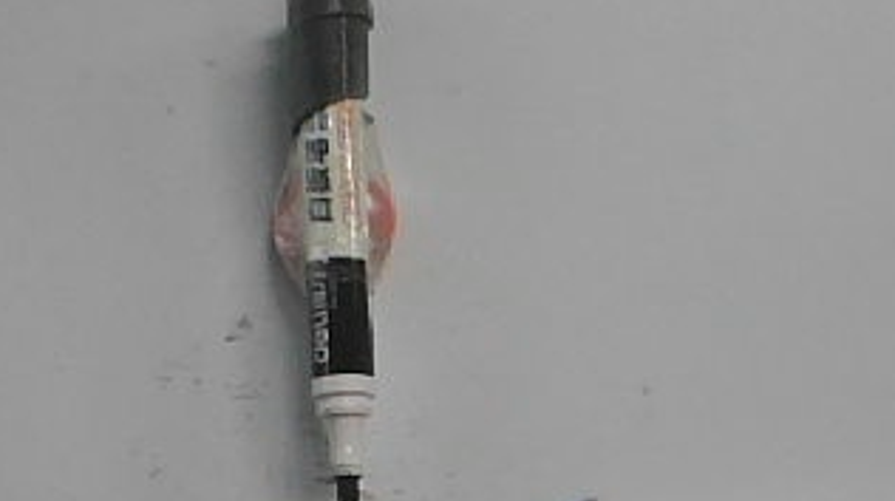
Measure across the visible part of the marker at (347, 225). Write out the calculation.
Actual span ≈ 2.9 cm
Endpoints: (273, 225), (395, 225)
Apparent span = 395 − 273 = 122 px
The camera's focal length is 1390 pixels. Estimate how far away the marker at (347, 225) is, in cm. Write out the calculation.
Depth = focal length × actual span / apparent span = 1390 × 2.9 / 122 = 33.0 cm
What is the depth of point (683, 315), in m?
0.35
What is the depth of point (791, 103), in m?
0.36
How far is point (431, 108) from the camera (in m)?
0.36
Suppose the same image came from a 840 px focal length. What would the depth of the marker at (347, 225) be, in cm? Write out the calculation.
Depth = focal length × actual span / apparent span = 840 × 2.9 / 122 = 20.0 cm
